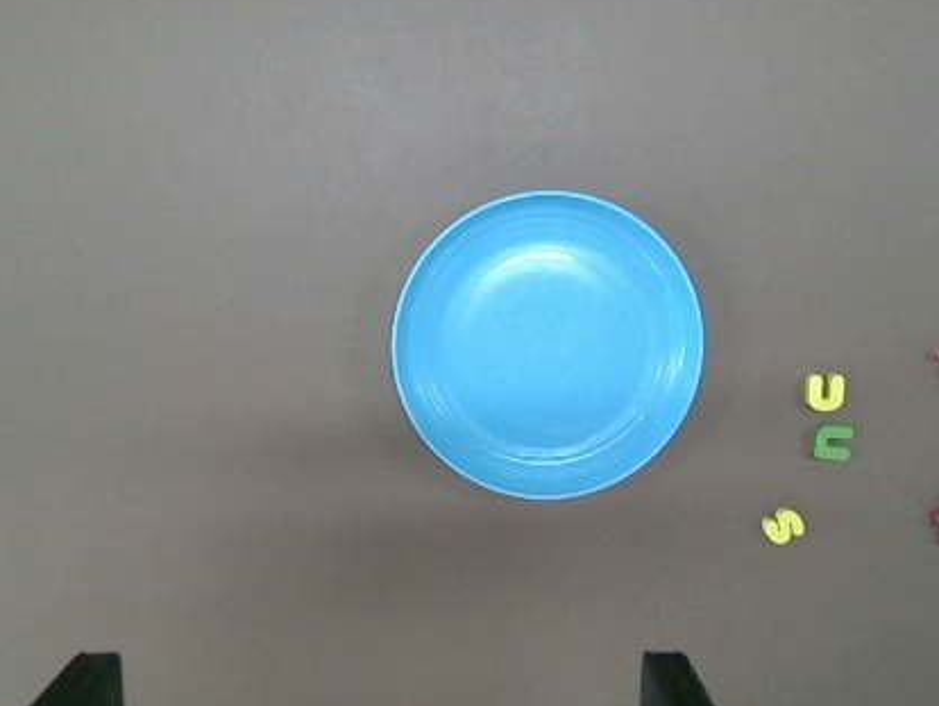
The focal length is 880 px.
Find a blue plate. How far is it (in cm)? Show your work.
Pixel: (547, 323)
Edges: (393, 345), (701, 345)
Size in pixels = 701 - 393 = 308 px
Physical size ≈ 19.5 cm
Depth = focal length · physical size / size in pixels = 880 · 19.5 / 308 = 55.7 cm
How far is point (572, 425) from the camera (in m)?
0.581
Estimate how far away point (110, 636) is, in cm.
61.3
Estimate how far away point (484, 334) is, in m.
0.576
